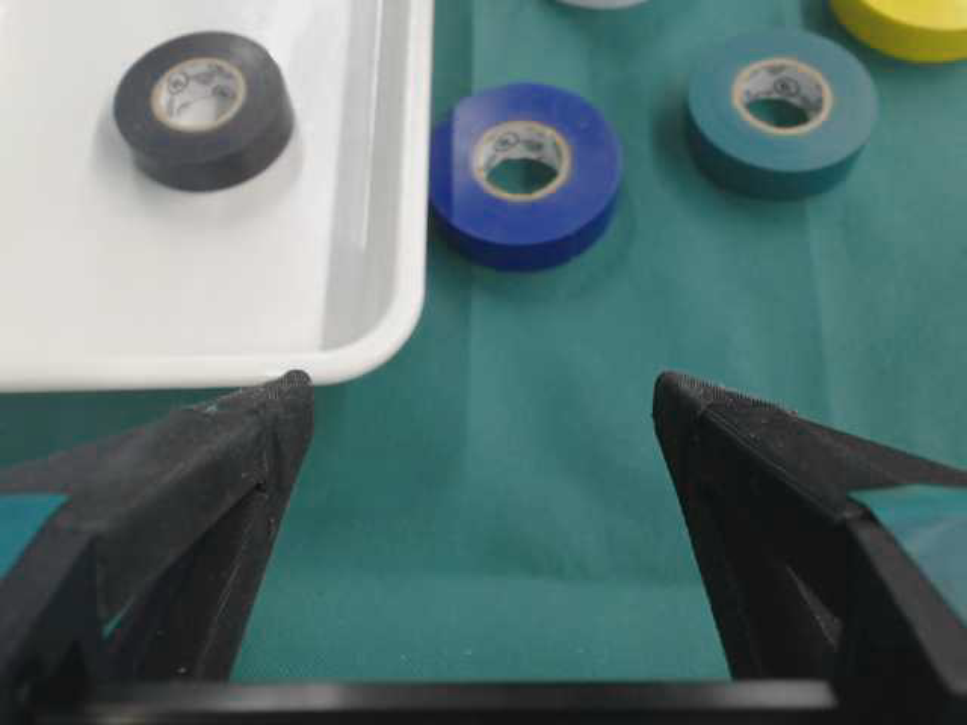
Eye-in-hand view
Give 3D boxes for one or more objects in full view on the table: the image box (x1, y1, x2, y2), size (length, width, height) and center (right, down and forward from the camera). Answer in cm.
blue tape roll: [687, 30, 878, 199], [7.0, 6.8, 1.9], [11.3, -9.5, 37.3] cm

